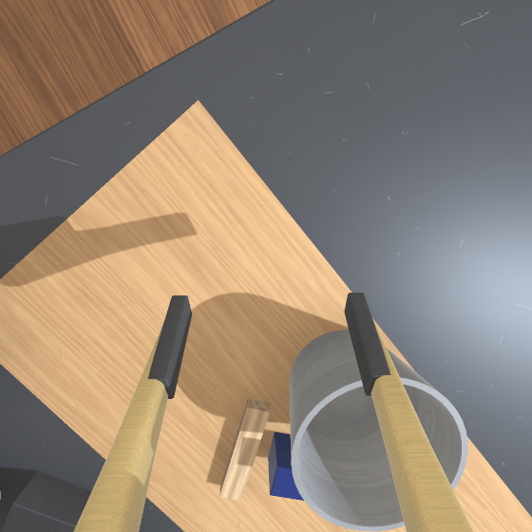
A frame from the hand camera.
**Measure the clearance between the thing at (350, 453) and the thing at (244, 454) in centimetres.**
1.6 cm

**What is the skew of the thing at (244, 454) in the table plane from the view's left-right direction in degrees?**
74°

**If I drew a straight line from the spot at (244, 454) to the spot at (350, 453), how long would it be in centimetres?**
7.3 cm

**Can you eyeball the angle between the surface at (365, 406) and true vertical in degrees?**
90°

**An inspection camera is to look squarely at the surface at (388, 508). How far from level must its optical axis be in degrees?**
4°

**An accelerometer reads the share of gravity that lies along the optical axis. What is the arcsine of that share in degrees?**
79°

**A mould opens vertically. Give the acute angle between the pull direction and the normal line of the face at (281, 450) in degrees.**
90°

